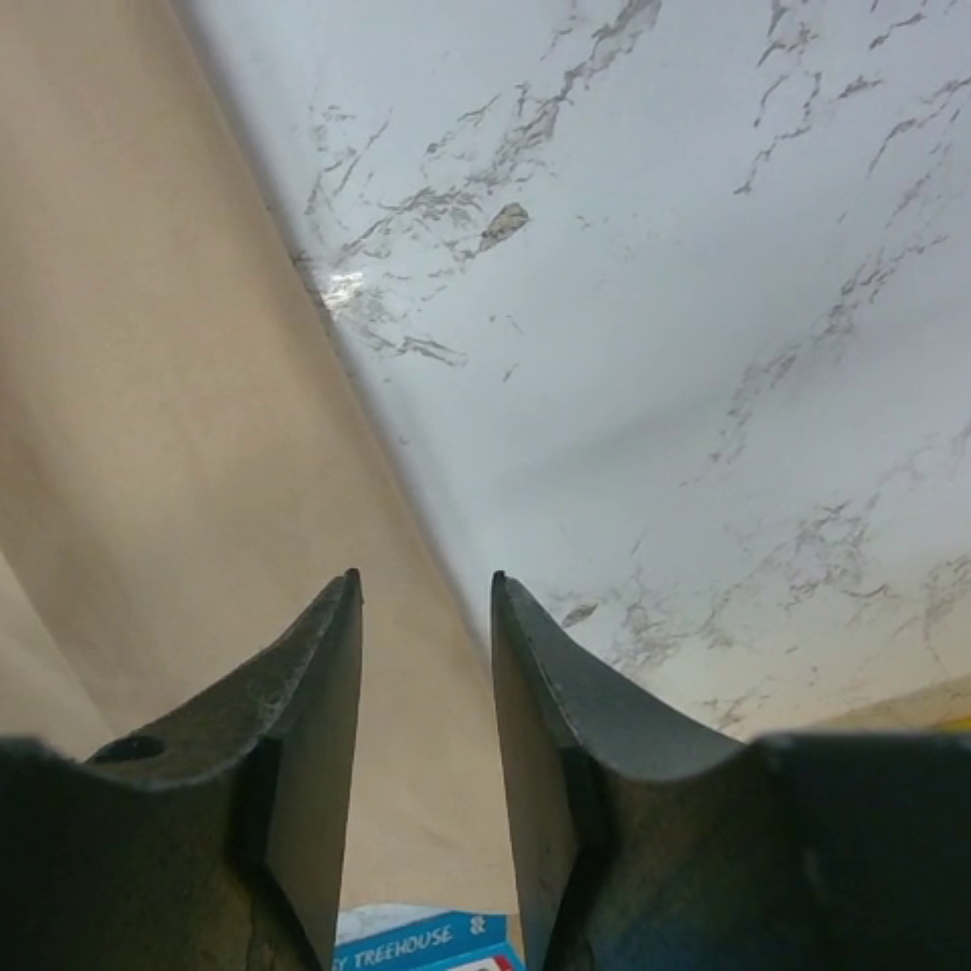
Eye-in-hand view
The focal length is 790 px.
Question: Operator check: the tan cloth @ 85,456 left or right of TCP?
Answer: Left.

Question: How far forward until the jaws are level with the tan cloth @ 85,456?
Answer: Approximately 8.4 cm.

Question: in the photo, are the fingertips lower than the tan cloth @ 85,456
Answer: Yes.

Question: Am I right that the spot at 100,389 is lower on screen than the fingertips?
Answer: No.

